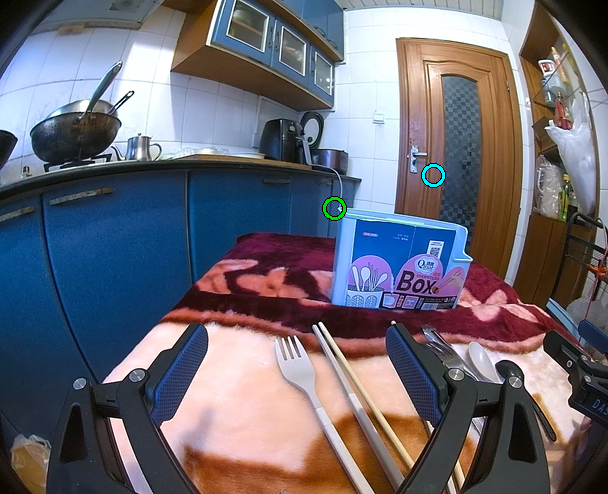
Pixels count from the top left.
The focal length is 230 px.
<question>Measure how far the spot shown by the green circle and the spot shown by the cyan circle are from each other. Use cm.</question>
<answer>68.2 cm</answer>
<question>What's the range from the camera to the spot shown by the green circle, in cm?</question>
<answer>130.8 cm, roughly.</answer>
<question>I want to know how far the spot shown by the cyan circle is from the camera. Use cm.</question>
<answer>122.9 cm, roughly.</answer>
